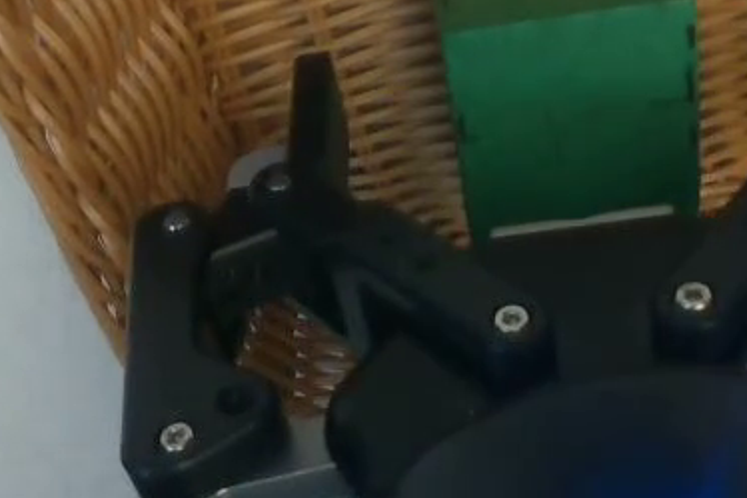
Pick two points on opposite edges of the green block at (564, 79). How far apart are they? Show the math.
Actual span ~ 4.8 cm
Edges: (452, 96), (695, 60)
Apparent span = sqrt((695 - 452)**2 + (96 - 60)**2) = 246 px
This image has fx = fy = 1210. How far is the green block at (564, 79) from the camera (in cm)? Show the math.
Distance from the camera = focal length * actual span / apparent span = 1210 * 4.8 / 246 = 23.6 cm
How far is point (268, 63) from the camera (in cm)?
29.6
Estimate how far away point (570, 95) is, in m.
0.242
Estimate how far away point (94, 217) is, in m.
0.261
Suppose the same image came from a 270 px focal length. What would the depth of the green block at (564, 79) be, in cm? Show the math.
Distance from the camera = focal length * actual span / apparent span = 270 * 4.8 / 246 = 5.3 cm
